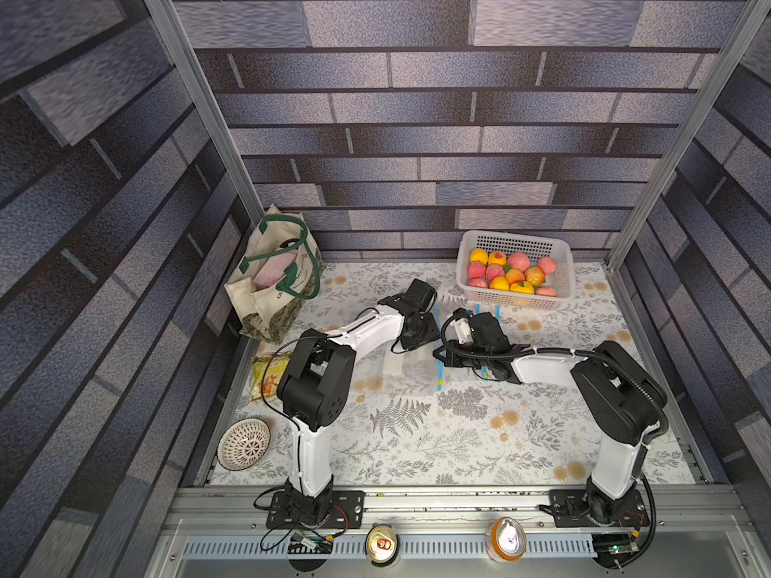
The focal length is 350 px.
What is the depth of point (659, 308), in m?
1.026
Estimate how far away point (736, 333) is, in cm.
76.5
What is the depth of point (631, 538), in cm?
71.7
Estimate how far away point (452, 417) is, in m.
0.887
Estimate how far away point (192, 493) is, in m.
0.788
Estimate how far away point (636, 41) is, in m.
0.775
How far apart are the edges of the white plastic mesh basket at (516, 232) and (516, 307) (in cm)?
27.2
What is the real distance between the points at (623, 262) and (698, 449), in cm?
61.5
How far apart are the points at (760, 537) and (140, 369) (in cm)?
128.8
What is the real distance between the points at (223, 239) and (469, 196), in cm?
71.4
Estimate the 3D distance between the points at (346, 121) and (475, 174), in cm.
38.4
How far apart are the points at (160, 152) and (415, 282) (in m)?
0.593
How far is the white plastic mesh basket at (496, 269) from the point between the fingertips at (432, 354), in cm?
37.3
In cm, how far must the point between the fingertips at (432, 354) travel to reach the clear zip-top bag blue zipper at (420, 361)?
6.2
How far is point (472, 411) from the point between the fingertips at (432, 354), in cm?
17.7
